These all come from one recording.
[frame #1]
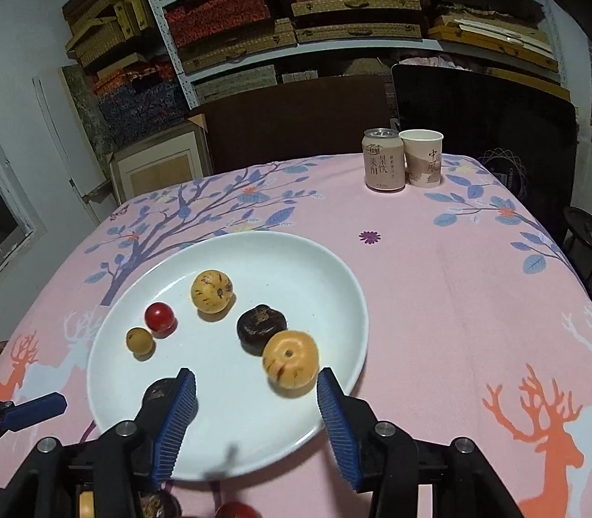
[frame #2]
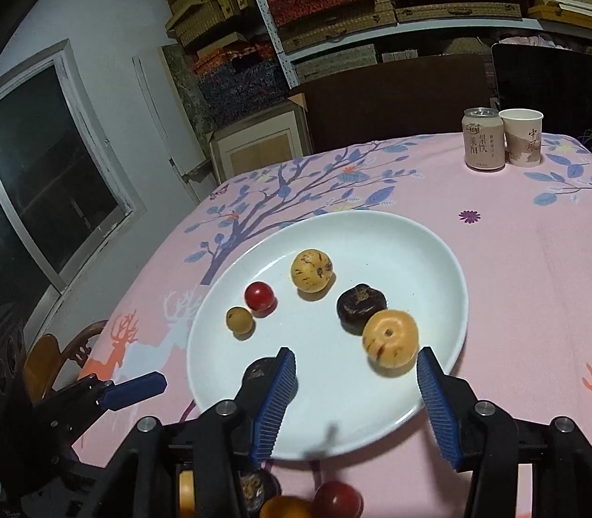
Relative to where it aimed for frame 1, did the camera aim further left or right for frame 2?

Left.

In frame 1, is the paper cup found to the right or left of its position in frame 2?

Left.

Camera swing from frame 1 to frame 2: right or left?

Left.

